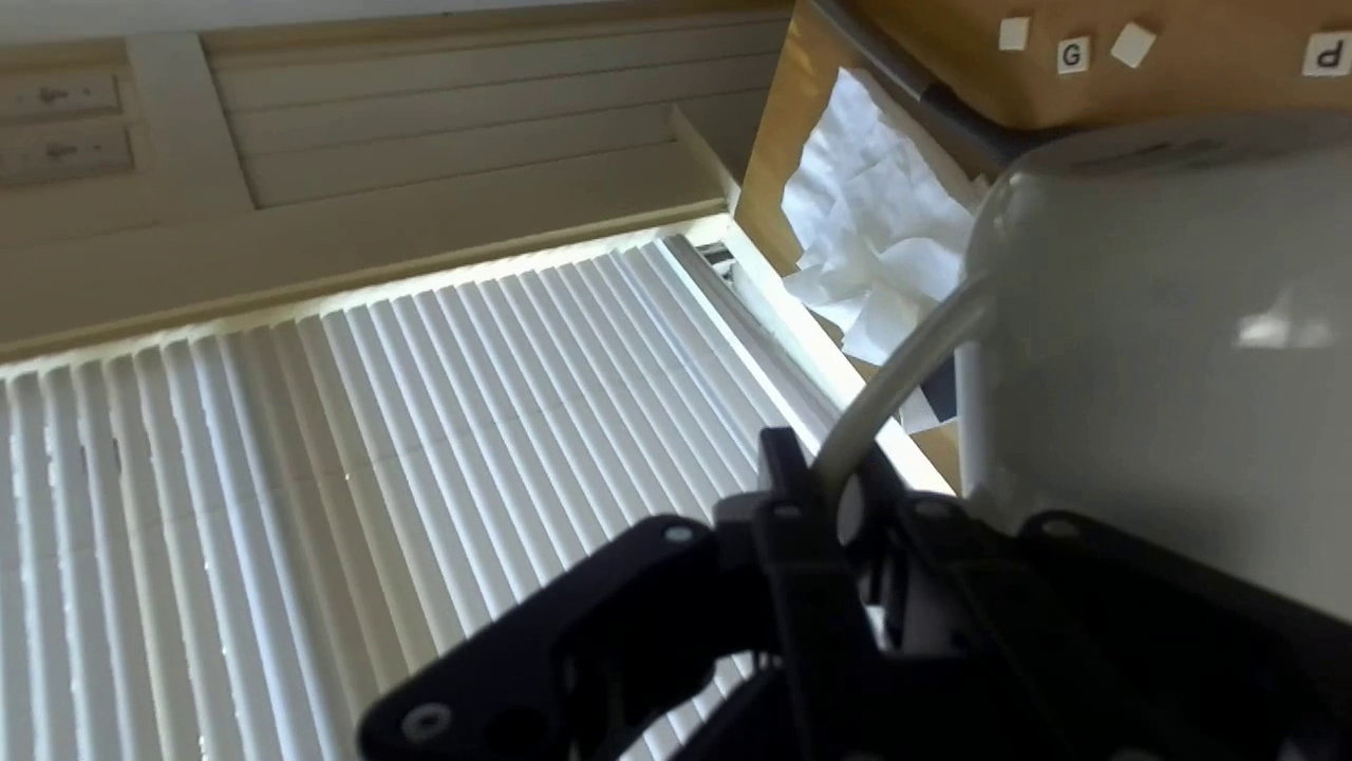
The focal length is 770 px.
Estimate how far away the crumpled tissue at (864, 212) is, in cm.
64.2
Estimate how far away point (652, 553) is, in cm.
11.6
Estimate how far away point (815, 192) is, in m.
0.66
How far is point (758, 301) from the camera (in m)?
0.83
